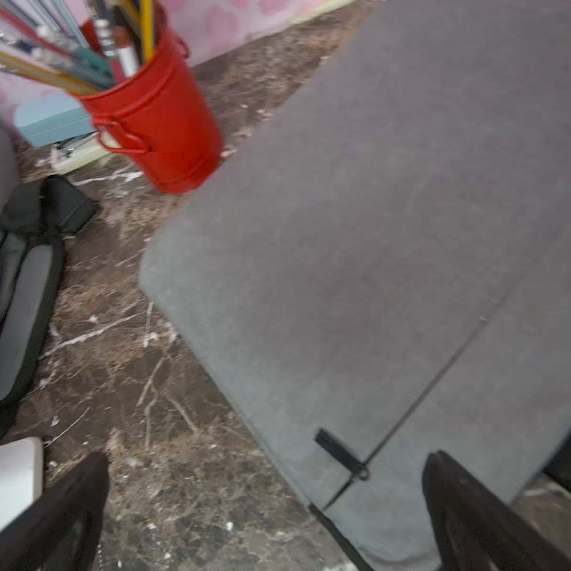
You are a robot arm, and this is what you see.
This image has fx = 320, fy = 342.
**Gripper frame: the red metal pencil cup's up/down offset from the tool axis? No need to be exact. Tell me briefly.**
You need 9 centimetres up.

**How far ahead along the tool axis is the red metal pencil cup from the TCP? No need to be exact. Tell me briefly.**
Around 23 centimetres forward.

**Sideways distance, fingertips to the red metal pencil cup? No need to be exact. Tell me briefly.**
That's 9 centimetres left.

